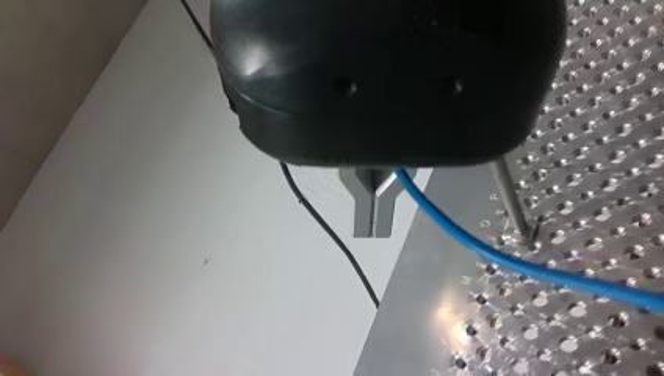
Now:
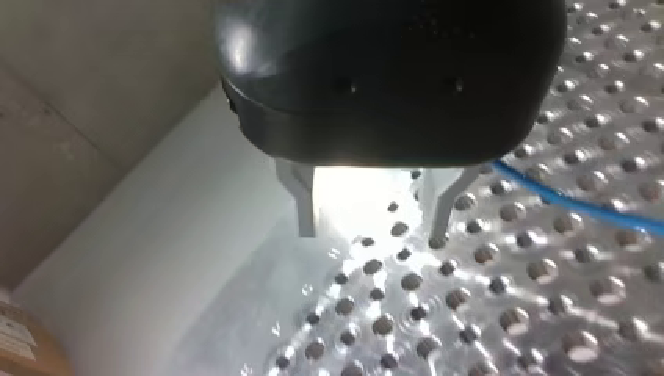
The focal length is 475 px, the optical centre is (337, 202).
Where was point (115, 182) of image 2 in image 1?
[28, 177]
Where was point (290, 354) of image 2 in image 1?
out of view
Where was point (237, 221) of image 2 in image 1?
[182, 211]
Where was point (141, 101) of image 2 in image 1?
[38, 84]
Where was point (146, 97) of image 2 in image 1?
[42, 80]
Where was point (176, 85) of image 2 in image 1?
[72, 60]
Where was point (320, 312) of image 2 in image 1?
out of view
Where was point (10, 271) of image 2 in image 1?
out of view
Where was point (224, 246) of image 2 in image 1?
[175, 240]
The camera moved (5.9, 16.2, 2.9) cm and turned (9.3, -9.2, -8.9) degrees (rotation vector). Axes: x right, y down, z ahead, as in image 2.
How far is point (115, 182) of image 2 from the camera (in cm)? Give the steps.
Same point in image 1: (28, 177)
Lens distortion: small
Without the rotation = (28, 177) rotated by (-9.3, 9.2, 8.9) degrees = (129, 215)
Shift in y = 215 - 182 = 33 px
Pixels from centre = 215 - 202 = 13 px
Depth = (focal length * move down - pixels from centre * move ahead) / shift = (475 * 16.2 - 13 * 2.9) / 33 = (7695 - 37.7) / 33 = 7657.3 / 33 = 232.0 cm
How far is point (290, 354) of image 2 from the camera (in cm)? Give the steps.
Same point in image 1: out of view, so can't triangulate
Estimated depth ≈ 18.3 cm
